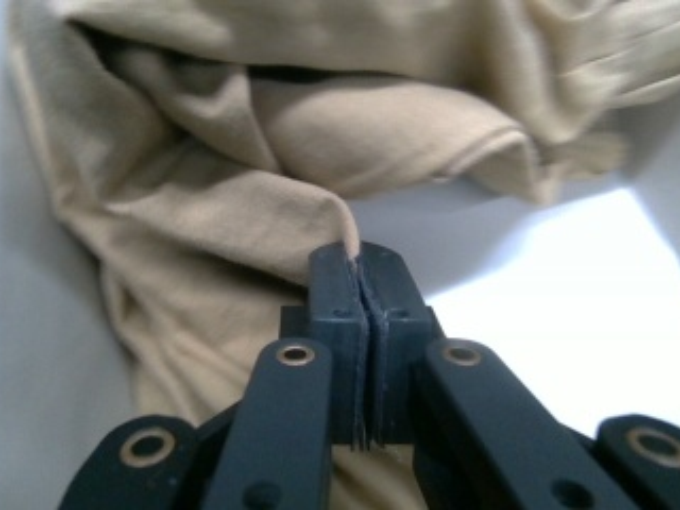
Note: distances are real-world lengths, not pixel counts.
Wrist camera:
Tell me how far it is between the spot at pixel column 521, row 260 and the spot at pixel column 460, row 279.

The straight-line distance between the spot at pixel column 521, row 260 and the spot at pixel column 460, row 279 is 2.3 cm.

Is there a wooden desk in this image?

No

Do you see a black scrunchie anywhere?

No

